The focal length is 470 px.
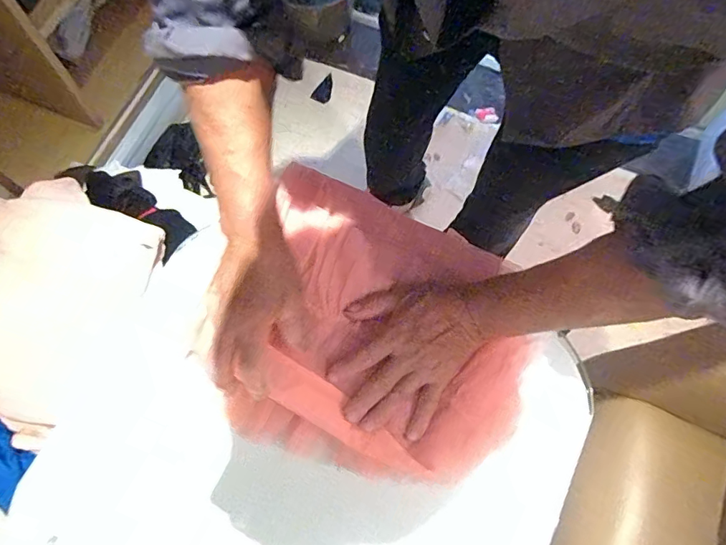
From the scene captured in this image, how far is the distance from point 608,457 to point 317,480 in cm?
45.0

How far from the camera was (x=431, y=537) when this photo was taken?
1.923 ft

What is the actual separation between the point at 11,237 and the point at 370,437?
63.3 cm

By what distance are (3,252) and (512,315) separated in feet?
2.411

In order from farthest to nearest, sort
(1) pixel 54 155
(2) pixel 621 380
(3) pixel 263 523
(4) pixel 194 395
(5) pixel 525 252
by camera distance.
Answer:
(5) pixel 525 252 > (1) pixel 54 155 > (4) pixel 194 395 > (2) pixel 621 380 > (3) pixel 263 523

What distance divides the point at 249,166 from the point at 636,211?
0.306m

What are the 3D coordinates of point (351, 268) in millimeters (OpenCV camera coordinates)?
(-14, -4, 514)

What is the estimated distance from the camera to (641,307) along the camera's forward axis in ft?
1.164

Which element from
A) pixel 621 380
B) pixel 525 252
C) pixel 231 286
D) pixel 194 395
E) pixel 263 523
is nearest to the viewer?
pixel 231 286

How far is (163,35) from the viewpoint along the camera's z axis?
33.2 cm

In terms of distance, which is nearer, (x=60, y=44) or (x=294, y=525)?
(x=294, y=525)

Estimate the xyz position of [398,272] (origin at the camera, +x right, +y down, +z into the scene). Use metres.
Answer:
(0.036, 0.000, 0.510)

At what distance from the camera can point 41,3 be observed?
778mm

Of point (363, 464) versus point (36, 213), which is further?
point (36, 213)

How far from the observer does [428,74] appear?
0.713 metres

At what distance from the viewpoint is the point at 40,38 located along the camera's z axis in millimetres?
788

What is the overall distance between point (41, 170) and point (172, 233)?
0.382 m

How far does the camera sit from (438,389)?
0.483m

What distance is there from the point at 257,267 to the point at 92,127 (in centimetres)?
86.7

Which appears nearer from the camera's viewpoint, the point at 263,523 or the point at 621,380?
the point at 263,523

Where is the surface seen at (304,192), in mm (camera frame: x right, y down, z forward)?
(-68, -90, 528)

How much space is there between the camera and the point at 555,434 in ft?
1.853

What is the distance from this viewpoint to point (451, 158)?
1.216 m
